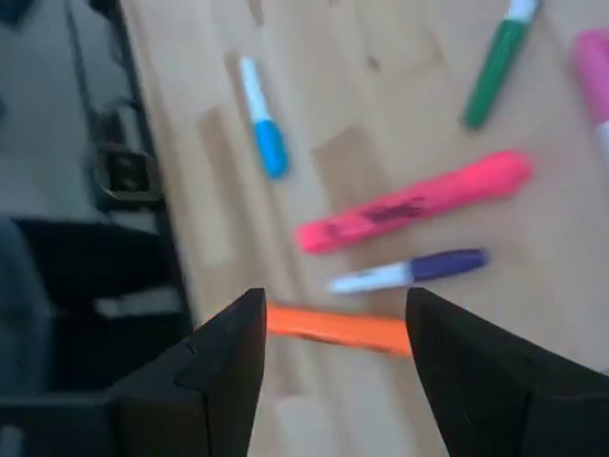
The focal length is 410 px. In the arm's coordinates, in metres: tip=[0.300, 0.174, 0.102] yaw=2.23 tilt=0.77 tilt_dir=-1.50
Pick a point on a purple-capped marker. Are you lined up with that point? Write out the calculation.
Purple-capped marker: at (454, 262)
Going straight down, the gripper lands at: (465, 278)
Gap right in the image ≈ -0.002 m
Gap up in the image ≈ 0.008 m
Image right, in the arm's axes = (cos(yaw), sin(yaw)) = (cos(2.23), sin(2.23)) = (-0.612, 0.790)
Image up, in the arm's axes = (-sin(yaw), cos(yaw)) = (-0.790, -0.612)
Move = gap right * image right + gap up * image up = -0.002 * (-0.612, 0.790) + 0.008 * (-0.790, -0.612) = (-0.005, -0.006) m
Goal = tip + move = (0.300, 0.174) + (-0.005, -0.006) = (0.295, 0.168) m
Length of the move = sqrt((-0.005)^2 + (-0.006)^2) = 0.008 m
Lined up (within 0.02 m)? 0.008 < 0.02, so yes
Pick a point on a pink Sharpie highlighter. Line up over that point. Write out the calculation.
Pink Sharpie highlighter: at (491, 178)
Going straight down, the gripper lands at: (465, 278)
Gap right in the image ≈ 0.015 m
Gap up in the image ≈ 0.044 m
Image right, in the arm's axes = (cos(yaw), sin(yaw)) = (cos(2.23), sin(2.23)) = (-0.612, 0.790)
Image up, in the arm's axes = (-sin(yaw), cos(yaw)) = (-0.790, -0.612)
Move = gap right * image right + gap up * image up = 0.015 * (-0.612, 0.790) + 0.044 * (-0.790, -0.612) = (-0.044, -0.015) m
Goal = tip + move = (0.300, 0.174) + (-0.044, -0.015) = (0.256, 0.159) m
Length of the move = sqrt((-0.044)^2 + (-0.015)^2) = 0.046 m
Lined up to begin with (within 0.02 m)? 0.046 >= 0.02, so no
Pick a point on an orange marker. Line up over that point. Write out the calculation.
Orange marker: at (378, 334)
Going straight down, the gripper lands at: (465, 278)
Gap right in the image ≈ -0.039 m
Gap up in the image ≈ -0.029 m
Image right, in the arm's axes = (cos(yaw), sin(yaw)) = (cos(2.23), sin(2.23)) = (-0.612, 0.790)
Image up, in the arm's axes = (-sin(yaw), cos(yaw)) = (-0.790, -0.612)
Move = gap right * image right + gap up * image up = -0.039 * (-0.612, 0.790) + (-0.029) * (-0.790, -0.612) = (0.047, -0.013) m
Goal = tip + move = (0.300, 0.174) + (0.047, -0.013) = (0.347, 0.161) m
Length of the move = sqrt(0.047^2 + (-0.013)^2) = 0.049 m
Lined up to begin with (within 0.02 m)? 0.049 >= 0.02, so no
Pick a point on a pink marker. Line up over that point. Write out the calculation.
Pink marker: at (598, 51)
Going straight down, the gripper lands at: (465, 278)
Gap right in the image ≈ 0.053 m
Gap up in the image ≈ 0.089 m
Image right, in the arm's axes = (cos(yaw), sin(yaw)) = (cos(2.23), sin(2.23)) = (-0.612, 0.790)
Image up, in the arm's axes = (-sin(yaw), cos(yaw)) = (-0.790, -0.612)
Move = gap right * image right + gap up * image up = 0.053 * (-0.612, 0.790) + 0.089 * (-0.790, -0.612) = (-0.103, -0.013) m
Goal = tip + move = (0.300, 0.174) + (-0.103, -0.013) = (0.197, 0.161) m
Length of the move = sqrt((-0.103)^2 + (-0.013)^2) = 0.104 m
Lined up to begin with (within 0.02 m)? 0.104 >= 0.02, so no
